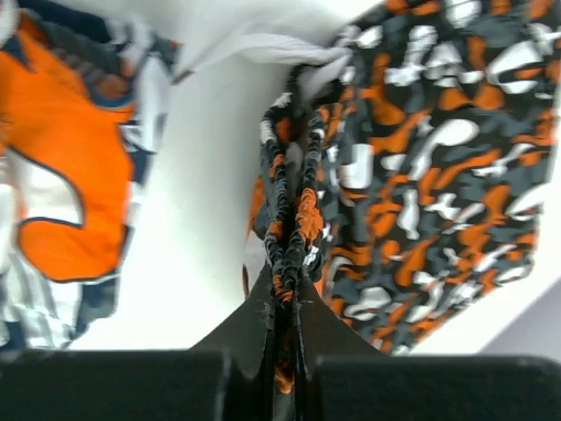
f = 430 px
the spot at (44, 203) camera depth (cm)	21.0
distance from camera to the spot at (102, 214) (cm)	22.9
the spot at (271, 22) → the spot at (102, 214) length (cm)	13.4
